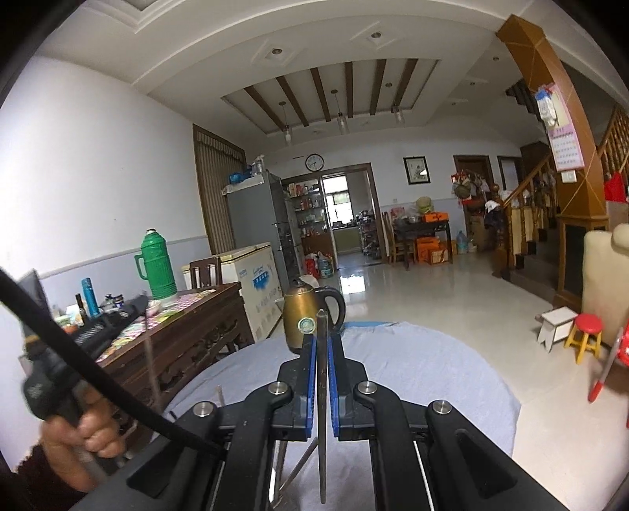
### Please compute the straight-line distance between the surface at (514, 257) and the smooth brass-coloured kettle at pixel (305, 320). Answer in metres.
2.97 metres

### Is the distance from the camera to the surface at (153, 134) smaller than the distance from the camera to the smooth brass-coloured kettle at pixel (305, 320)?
nope

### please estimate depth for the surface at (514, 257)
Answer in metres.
2.28 metres

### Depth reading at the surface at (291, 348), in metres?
0.75 metres

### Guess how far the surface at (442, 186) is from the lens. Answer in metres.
4.07 metres

